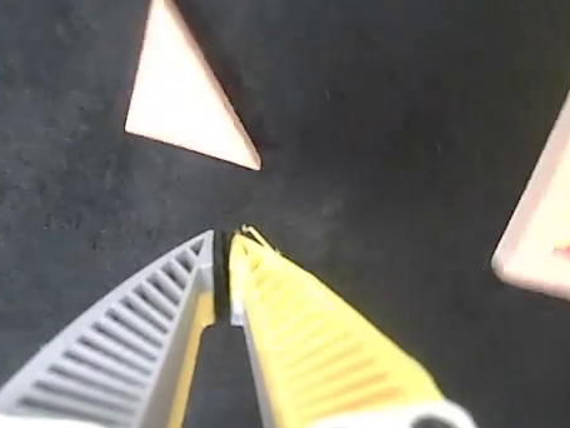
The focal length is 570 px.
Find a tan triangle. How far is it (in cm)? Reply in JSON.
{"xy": [183, 96], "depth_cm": 14.2}
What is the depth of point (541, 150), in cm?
14.9
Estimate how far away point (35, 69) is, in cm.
14.1
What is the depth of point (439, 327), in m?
0.173
